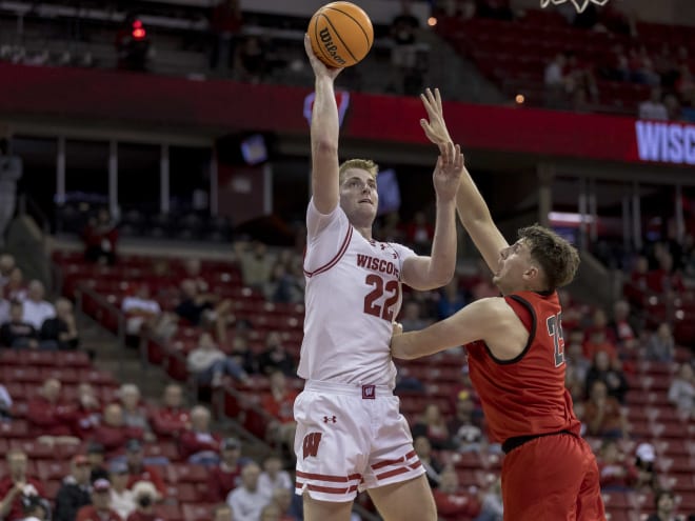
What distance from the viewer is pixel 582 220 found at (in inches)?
1024

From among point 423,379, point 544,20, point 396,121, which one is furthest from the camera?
point 544,20

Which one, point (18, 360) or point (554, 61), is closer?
point (18, 360)

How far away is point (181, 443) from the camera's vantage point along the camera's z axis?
48.7ft

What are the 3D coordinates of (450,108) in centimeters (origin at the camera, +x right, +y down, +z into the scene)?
(172, -254, 2273)

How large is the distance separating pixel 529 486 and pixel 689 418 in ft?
43.7

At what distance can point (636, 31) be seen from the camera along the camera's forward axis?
28391 millimetres

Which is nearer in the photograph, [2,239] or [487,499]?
[487,499]

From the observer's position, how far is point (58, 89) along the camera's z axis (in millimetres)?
20719

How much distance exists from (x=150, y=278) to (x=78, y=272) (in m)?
1.02

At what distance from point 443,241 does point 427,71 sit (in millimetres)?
17447

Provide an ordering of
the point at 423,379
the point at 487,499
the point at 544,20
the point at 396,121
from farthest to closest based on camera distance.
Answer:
the point at 544,20 > the point at 396,121 > the point at 423,379 > the point at 487,499

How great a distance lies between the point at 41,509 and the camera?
459 inches

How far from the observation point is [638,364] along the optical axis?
20266 millimetres

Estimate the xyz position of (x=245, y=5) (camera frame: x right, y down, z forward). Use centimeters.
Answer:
(-189, -474, 2520)

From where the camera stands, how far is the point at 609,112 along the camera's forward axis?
24.3 m

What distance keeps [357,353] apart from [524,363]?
80 centimetres

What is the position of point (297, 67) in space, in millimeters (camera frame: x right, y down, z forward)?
(-852, -3283, 23078)

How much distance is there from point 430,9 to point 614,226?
5576mm

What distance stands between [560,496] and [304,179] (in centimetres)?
1844

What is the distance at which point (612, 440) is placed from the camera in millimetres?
16469

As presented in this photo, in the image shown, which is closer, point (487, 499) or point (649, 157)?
point (487, 499)

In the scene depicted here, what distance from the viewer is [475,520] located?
46.9ft
